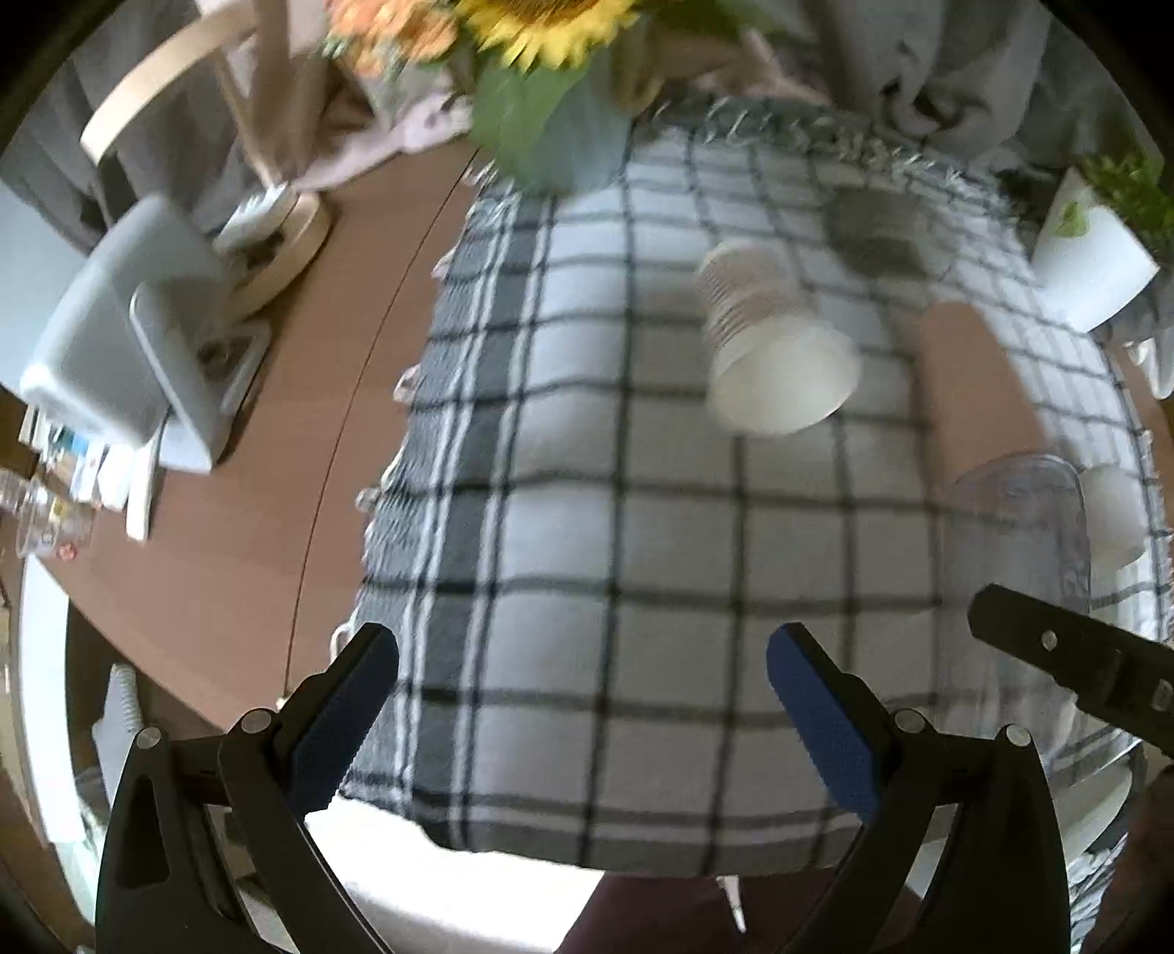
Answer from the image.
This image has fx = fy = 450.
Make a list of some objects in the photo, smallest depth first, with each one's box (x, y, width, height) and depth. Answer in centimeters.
- white paper cup: [708, 314, 153, 122], 18.3 cm
- checkered tablecloth: [342, 123, 828, 752], 20.9 cm
- glass vase: [514, 47, 118, 147], 26.3 cm

